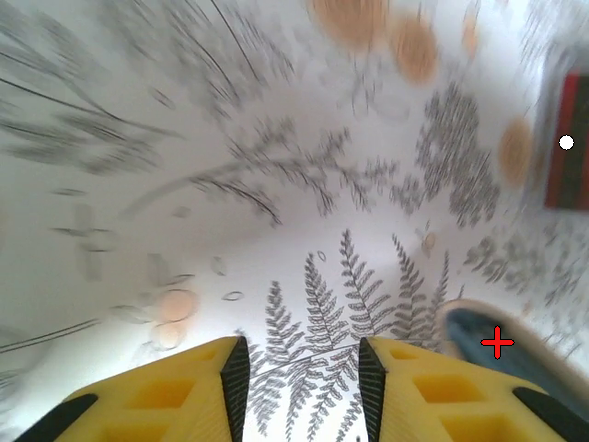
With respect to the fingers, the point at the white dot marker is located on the right.
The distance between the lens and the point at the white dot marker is 8.6 inches.
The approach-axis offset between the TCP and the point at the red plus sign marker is 1.1 inches.
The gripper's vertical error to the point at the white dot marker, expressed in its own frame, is 0.8 inches up.
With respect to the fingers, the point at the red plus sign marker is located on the right.
